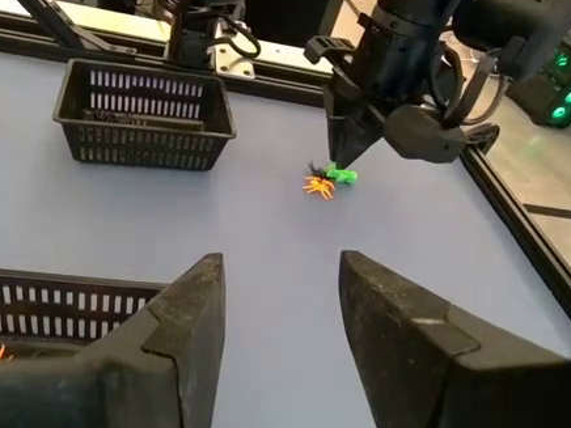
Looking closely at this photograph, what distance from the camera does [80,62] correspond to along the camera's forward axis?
1.284ft

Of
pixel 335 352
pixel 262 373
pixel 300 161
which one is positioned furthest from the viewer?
pixel 300 161

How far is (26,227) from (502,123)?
10.740ft

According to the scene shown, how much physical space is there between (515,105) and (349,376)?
12.026ft

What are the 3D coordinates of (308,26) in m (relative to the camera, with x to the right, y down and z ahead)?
(0.125, -1.080, 2.448)

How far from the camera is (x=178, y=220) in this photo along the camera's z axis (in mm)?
357

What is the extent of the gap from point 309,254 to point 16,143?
28.6 centimetres

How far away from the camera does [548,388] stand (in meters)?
0.048

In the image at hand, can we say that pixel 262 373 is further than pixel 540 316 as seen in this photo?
No

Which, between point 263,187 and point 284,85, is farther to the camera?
point 284,85

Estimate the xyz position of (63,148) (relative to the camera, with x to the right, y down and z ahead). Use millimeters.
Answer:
(-210, -62, 378)

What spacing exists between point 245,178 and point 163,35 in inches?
11.64

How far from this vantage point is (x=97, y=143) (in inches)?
13.83

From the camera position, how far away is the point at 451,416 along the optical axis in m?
0.064

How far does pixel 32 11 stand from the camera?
0.432 meters

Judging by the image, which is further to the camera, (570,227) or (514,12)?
(570,227)

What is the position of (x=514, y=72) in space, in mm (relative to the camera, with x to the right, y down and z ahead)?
(157, -98, 309)

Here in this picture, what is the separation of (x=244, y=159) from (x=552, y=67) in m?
3.480

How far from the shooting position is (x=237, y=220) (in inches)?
14.91

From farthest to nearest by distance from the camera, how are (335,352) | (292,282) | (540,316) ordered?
1. (540,316)
2. (292,282)
3. (335,352)

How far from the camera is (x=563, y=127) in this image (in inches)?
129.18

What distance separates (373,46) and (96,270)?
0.283 metres

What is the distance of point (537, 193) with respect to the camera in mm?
2467
